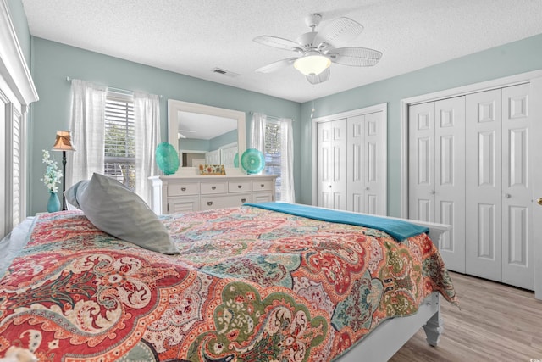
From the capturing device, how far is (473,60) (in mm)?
3211

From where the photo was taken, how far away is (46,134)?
2.89m

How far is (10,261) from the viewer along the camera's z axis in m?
0.79

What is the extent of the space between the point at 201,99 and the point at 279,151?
167 centimetres

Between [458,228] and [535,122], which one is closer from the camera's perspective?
[535,122]

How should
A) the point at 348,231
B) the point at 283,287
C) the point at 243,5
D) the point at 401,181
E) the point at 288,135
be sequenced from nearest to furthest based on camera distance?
the point at 283,287 < the point at 348,231 < the point at 243,5 < the point at 401,181 < the point at 288,135

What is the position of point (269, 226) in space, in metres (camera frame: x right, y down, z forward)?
(-0.01, 0.28, 1.69)

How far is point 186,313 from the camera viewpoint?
72 cm

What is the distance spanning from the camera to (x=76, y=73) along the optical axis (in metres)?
3.03

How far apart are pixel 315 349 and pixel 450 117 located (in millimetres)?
3526

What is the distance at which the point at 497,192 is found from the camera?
121 inches

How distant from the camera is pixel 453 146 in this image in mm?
3400

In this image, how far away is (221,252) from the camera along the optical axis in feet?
3.79

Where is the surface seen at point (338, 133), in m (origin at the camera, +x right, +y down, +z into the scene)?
(1.17, -0.82, 4.73)

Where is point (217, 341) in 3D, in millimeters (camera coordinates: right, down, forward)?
(-144, 428, 731)

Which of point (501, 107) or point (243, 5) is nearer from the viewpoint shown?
point (243, 5)

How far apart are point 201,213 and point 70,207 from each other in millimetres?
1828

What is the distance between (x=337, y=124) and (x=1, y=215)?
433cm

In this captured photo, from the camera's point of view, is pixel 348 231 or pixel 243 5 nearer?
pixel 348 231

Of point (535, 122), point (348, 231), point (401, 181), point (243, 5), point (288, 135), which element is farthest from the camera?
point (288, 135)

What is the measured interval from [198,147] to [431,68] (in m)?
3.30

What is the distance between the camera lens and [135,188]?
342 cm

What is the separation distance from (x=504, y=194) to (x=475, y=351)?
1.96 m
